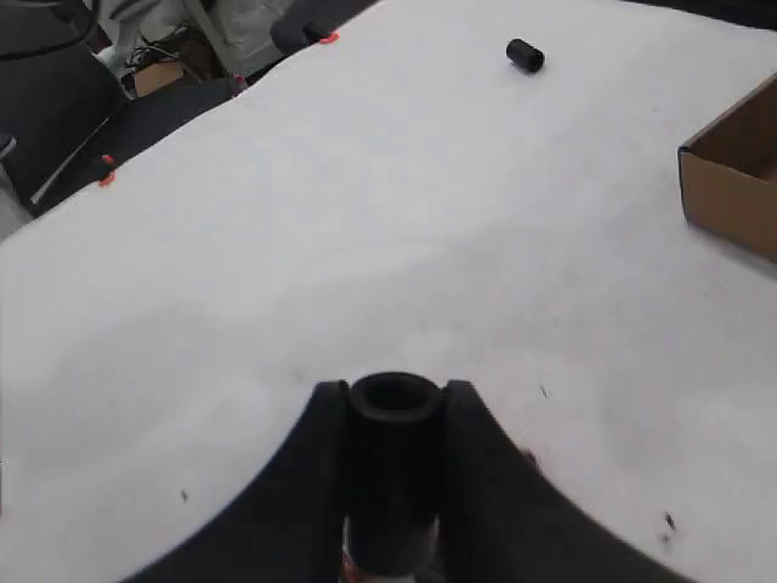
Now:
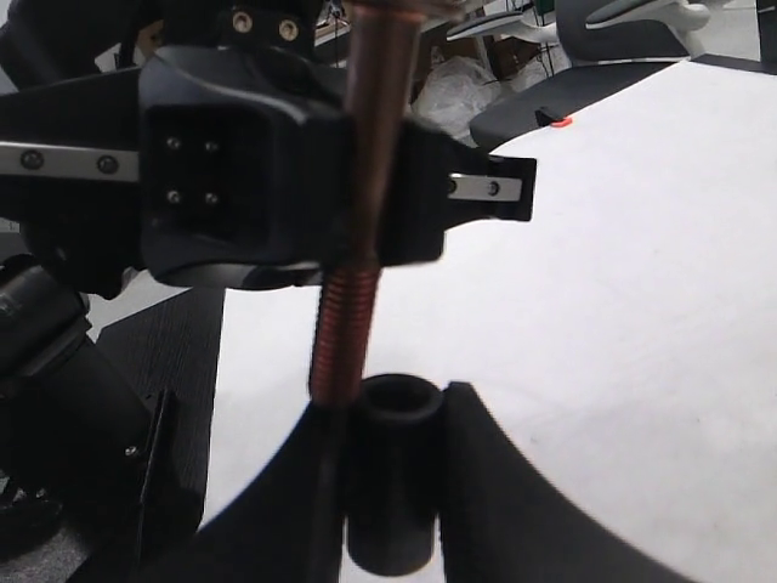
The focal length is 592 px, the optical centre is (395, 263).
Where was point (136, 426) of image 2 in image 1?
out of view
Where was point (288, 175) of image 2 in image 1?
moved
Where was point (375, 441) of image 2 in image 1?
on the gripper
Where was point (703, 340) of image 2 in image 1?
[436, 250]
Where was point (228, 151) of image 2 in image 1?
moved
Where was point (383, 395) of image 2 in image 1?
on the gripper
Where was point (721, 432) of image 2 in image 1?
[443, 330]
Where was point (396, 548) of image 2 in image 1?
moved
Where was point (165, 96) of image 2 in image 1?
moved
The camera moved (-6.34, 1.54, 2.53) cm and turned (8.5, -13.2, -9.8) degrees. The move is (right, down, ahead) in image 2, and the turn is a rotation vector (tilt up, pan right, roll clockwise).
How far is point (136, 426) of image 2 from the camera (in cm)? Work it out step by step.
In image 1: out of view, so can't triangulate
Depth by eye: about 43.0 cm
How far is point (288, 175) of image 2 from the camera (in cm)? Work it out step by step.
In image 1: it moved, so can't triangulate
Depth by eye: about 8.9 cm
